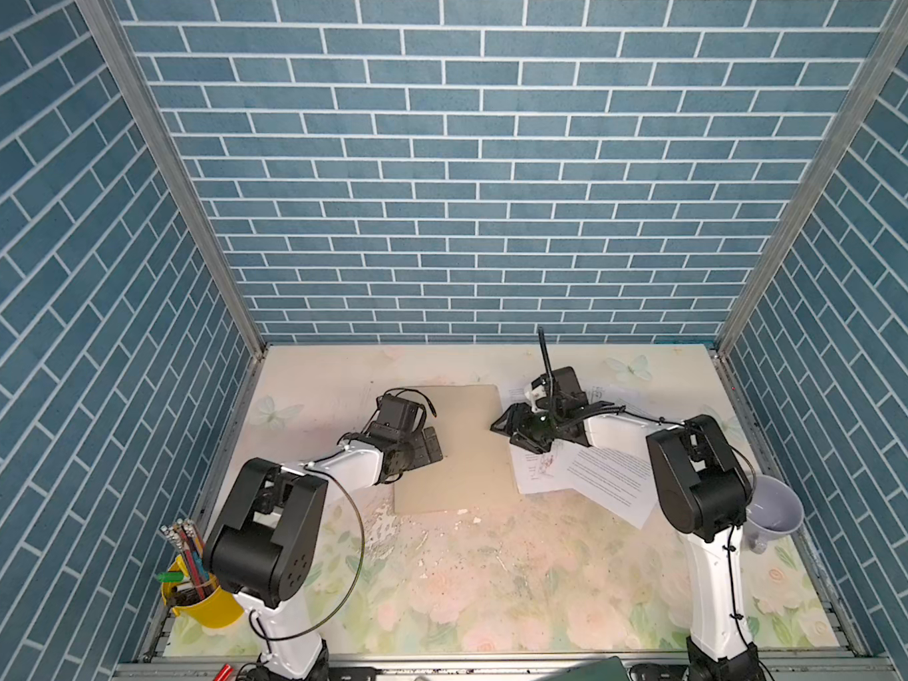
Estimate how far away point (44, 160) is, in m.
0.650
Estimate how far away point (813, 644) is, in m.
0.803
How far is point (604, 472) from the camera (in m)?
1.014
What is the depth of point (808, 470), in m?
0.973
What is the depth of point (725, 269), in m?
1.116
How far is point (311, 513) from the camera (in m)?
0.512
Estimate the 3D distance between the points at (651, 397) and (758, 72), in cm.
64.7
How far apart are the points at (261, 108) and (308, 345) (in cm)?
56.0
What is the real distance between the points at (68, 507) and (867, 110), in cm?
139.5
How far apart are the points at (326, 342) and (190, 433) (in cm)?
39.6
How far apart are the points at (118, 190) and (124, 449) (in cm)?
41.8
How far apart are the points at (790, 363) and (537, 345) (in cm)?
57.4
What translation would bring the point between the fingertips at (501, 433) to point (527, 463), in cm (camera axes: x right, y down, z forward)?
5.5, 6.2, -1.3
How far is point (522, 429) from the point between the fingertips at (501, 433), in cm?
10.7
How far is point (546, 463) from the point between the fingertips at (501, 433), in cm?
11.3
